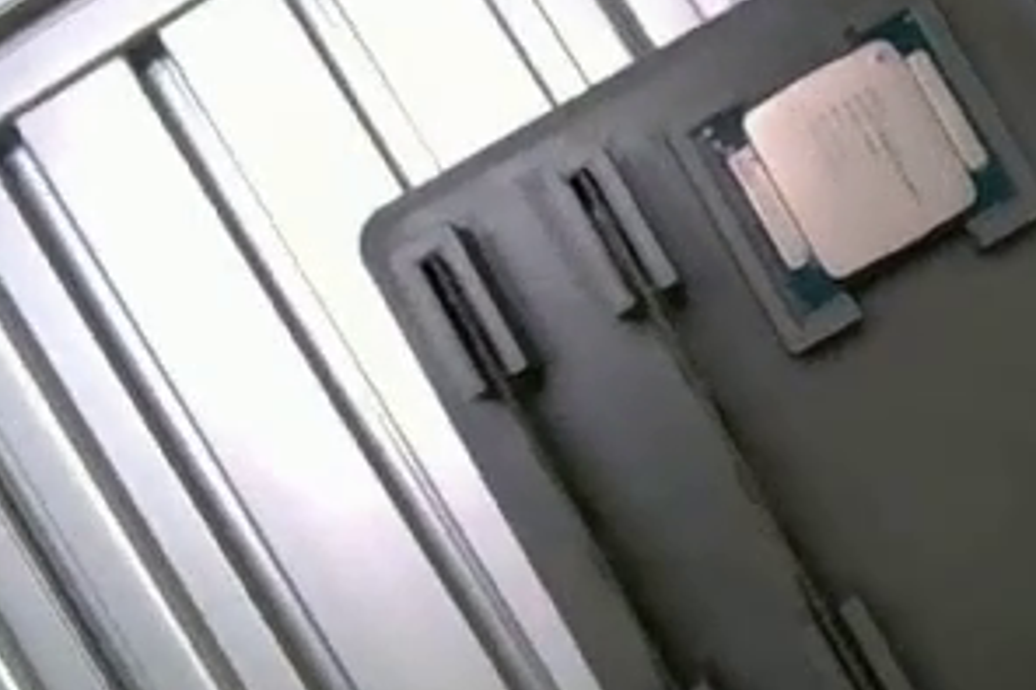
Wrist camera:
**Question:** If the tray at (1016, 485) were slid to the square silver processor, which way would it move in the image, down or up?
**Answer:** up

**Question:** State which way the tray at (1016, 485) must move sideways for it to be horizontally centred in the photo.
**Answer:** left

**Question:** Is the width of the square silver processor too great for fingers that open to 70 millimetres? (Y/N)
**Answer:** N

